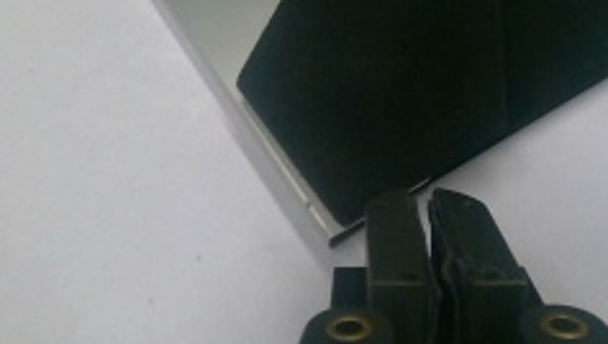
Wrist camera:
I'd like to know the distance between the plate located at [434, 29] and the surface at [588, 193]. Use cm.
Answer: 6.2 centimetres
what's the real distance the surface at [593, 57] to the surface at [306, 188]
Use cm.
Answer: 9.0 centimetres
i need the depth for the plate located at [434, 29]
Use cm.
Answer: 15.7 centimetres
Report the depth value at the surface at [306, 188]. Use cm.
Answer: 13.7 centimetres
